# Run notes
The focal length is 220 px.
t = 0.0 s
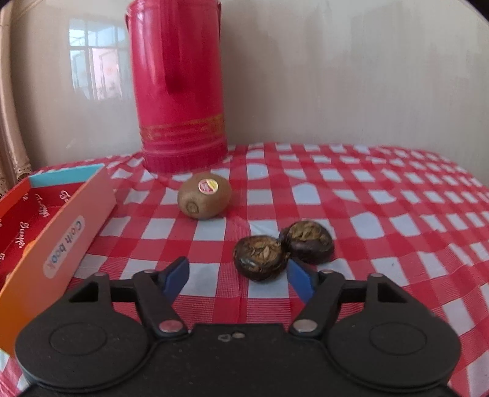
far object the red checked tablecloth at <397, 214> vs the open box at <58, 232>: The red checked tablecloth
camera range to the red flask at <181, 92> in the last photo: 27.3 centimeters
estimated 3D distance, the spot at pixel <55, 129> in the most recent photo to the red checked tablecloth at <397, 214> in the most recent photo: 74.1 centimeters
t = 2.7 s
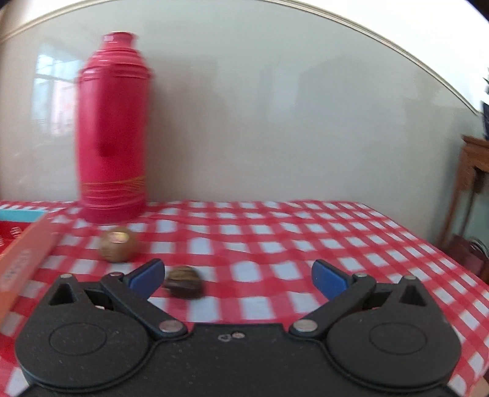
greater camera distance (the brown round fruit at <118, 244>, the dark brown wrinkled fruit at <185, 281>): The brown round fruit
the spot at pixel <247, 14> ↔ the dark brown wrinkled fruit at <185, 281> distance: 58.0 centimeters
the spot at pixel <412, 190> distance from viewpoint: 65.9 centimeters
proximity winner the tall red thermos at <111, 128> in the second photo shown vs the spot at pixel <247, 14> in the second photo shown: The tall red thermos at <111, 128> in the second photo shown
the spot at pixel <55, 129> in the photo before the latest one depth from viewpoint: 43.2 centimeters
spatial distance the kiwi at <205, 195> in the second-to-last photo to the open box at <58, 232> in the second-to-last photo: 14.3 centimeters
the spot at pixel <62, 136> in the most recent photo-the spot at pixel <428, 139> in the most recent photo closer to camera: The spot at pixel <62, 136> in the most recent photo
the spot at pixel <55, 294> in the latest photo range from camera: 6.1 centimeters
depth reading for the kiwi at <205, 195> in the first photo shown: 21.5 centimeters
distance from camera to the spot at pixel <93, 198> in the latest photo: 34.2 centimeters
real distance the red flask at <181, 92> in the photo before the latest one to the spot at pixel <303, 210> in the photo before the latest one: 22.1 centimeters
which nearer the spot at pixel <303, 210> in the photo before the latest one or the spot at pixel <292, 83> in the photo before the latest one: The spot at pixel <303, 210> in the photo before the latest one
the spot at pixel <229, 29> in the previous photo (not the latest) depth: 33.6 centimeters
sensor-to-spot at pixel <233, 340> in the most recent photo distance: 5.2 centimeters
